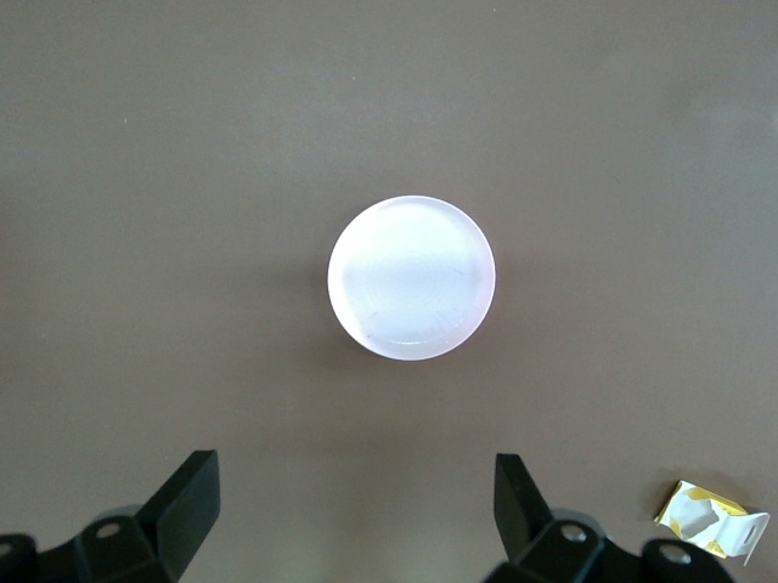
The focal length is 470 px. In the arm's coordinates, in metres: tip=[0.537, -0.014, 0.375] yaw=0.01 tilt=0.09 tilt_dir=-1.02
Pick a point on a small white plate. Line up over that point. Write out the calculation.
Small white plate: pixel (411, 261)
Where the gripper would land: (364, 283)
Offset right in the picture ≈ 0.054 m
Offset up in the picture ≈ 0.024 m
Picture right, in the arm's axes = (cos(yaw), sin(yaw)) = (cos(0.01), sin(0.01)) = (1.000, 0.010)
Picture up, in the arm's axes = (-sin(yaw), cos(yaw)) = (-0.010, 1.000)
Move = offset right * picture right + offset up * picture up = 0.054 * (1.000, 0.010) + 0.024 * (-0.010, 1.000) = (0.054, 0.025) m
Target = tip + move = (0.537, -0.014) + (0.054, 0.025) = (0.591, 0.011) m
Length of the move = sqrt(0.054^2 + 0.025^2) = 0.060 m
Lined up before moving (within 0.02 m)? 0.060 >= 0.02, so no
